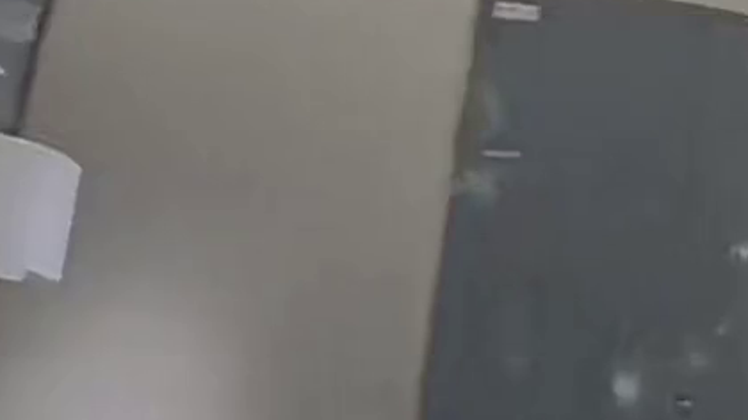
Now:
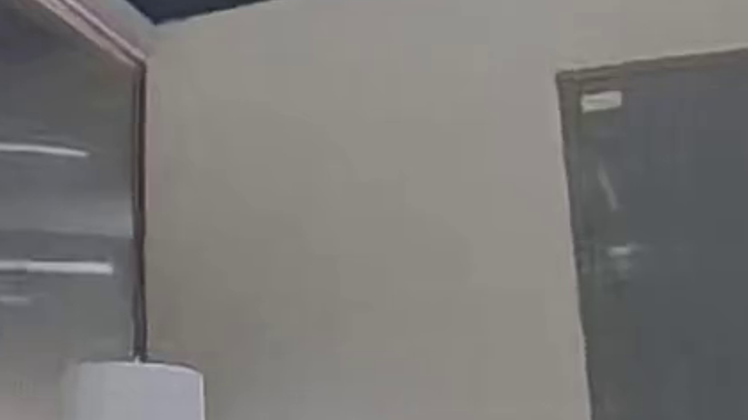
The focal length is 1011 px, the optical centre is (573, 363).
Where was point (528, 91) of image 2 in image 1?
out of view
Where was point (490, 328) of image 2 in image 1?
[356, 197]
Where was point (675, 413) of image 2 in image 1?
[512, 319]
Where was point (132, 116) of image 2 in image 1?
out of view
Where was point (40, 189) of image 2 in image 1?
out of view
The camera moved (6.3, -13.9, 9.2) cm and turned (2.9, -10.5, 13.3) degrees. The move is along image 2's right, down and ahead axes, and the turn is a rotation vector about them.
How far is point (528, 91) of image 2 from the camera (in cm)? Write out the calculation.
Same point in image 1: out of view, so can't triangulate
Estimated depth ≈ 300.0 cm
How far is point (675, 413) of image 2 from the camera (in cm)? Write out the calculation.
Same point in image 1: (512, 319)
Lens distortion: small
With the camera's turn undone = (512, 319) rotated by (-2.9, 10.5, -13.3) degrees = (694, 364)
Shift in y = 364 - 413 = -49 px
Pixels from centre = 364 - 363 = 1 px
Depth = (focal length · move down - pixels from centre · move ahead) / shift = (1011 · (-13.9) - 1 · 9.2) / (-49) = (-14052.9 - 9.2) / (-49) = -14062.1 / (-49) = 287.0 cm
